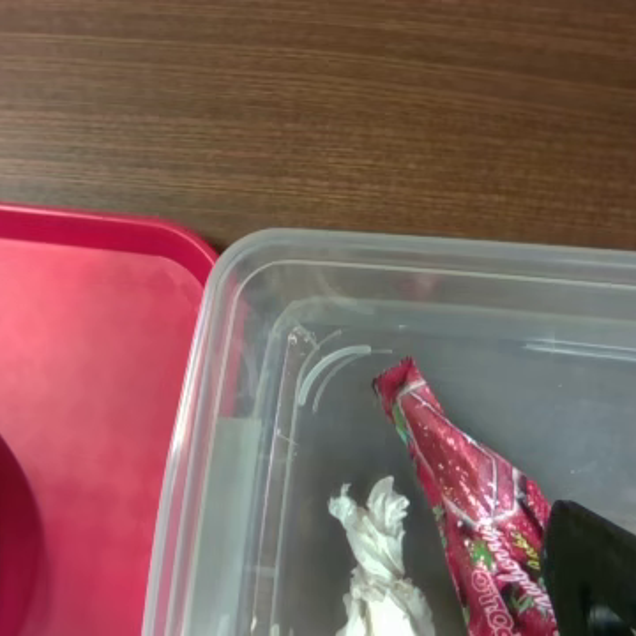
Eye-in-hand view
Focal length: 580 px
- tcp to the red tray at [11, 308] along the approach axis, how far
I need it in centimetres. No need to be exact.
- 18 cm
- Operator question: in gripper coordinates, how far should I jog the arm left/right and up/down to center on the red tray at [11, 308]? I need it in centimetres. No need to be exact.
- left by 12 cm, down by 4 cm
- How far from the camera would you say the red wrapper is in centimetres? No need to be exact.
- 21 cm
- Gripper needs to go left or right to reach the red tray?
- left
